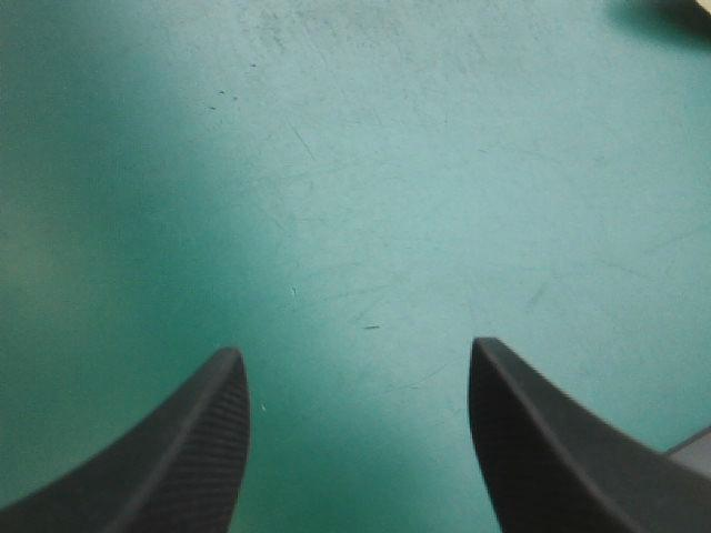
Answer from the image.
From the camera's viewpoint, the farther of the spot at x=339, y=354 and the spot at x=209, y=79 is the spot at x=209, y=79.
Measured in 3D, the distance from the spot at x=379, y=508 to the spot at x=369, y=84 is 10.3 in.
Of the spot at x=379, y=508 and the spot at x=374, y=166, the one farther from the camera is the spot at x=374, y=166.
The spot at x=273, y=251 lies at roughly 13.3 in from the camera.
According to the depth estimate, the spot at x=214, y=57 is 15.2 in from the camera.
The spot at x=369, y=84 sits 14.8 in from the camera.
